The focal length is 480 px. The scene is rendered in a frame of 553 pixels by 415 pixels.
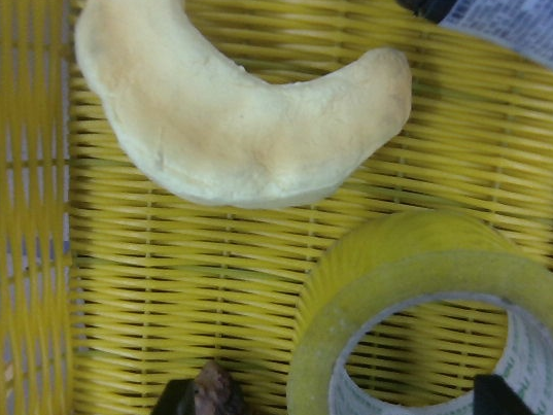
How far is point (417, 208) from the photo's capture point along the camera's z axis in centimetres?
18.7

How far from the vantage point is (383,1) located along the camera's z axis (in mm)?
169

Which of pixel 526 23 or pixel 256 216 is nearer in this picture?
pixel 526 23

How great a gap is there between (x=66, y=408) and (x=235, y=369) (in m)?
0.077

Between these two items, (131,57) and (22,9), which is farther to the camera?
(22,9)

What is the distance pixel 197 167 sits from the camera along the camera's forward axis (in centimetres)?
14.8

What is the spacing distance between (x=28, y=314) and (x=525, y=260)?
18.1 centimetres

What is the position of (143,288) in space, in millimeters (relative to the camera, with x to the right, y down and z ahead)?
(-57, 35, 206)

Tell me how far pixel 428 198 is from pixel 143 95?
11.1 centimetres

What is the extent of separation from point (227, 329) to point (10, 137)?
4.37 inches

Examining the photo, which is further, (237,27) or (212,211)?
(212,211)

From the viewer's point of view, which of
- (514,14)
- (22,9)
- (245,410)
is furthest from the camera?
(245,410)

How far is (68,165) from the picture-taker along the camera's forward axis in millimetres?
195

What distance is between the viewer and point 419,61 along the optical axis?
0.173 metres

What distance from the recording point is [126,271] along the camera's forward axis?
20.3cm

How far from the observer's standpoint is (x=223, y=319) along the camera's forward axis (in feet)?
0.673

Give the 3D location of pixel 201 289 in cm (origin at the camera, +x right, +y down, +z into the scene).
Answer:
(-3.2, 3.5, 20.4)

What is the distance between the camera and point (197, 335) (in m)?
0.209

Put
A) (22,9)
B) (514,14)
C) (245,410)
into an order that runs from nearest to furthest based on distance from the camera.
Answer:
1. (514,14)
2. (22,9)
3. (245,410)

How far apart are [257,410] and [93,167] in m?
0.126

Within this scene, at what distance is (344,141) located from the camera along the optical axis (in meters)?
0.152

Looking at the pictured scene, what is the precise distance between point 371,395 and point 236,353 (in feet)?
0.202

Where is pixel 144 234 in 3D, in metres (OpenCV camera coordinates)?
(-0.054, 0.011, 0.199)
